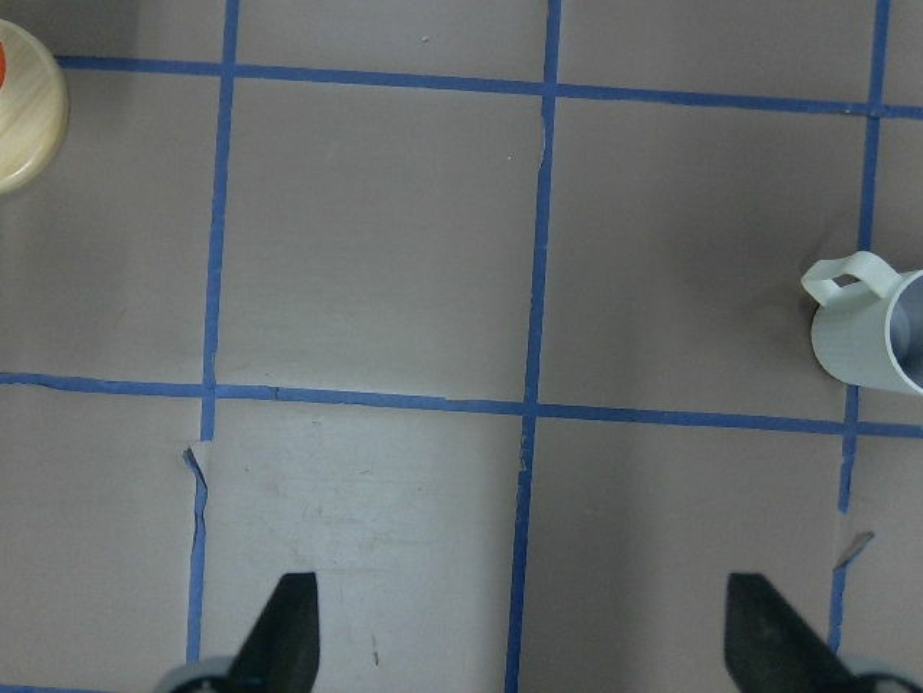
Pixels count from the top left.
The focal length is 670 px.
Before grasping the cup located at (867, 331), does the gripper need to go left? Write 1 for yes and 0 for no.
0
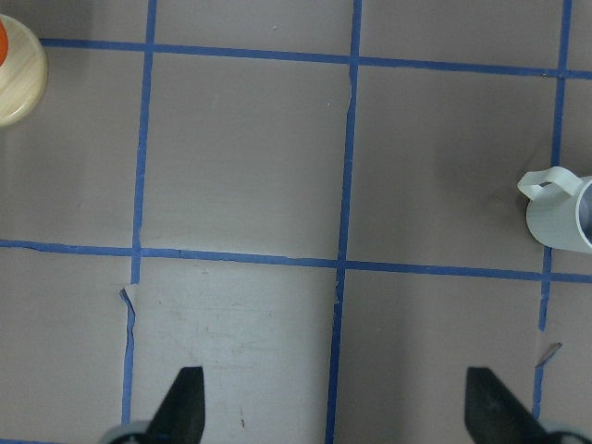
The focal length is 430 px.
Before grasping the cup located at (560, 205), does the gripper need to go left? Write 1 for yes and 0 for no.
0
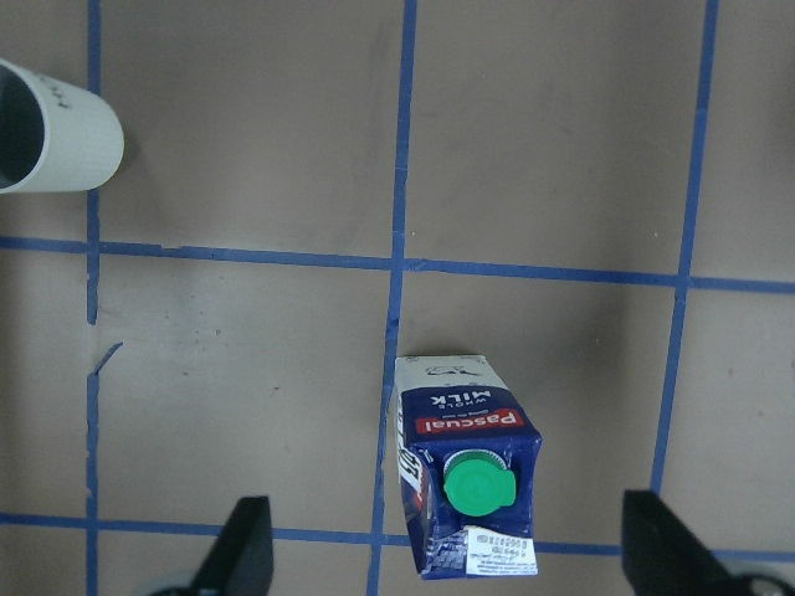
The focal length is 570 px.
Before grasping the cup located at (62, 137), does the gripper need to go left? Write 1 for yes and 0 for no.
1
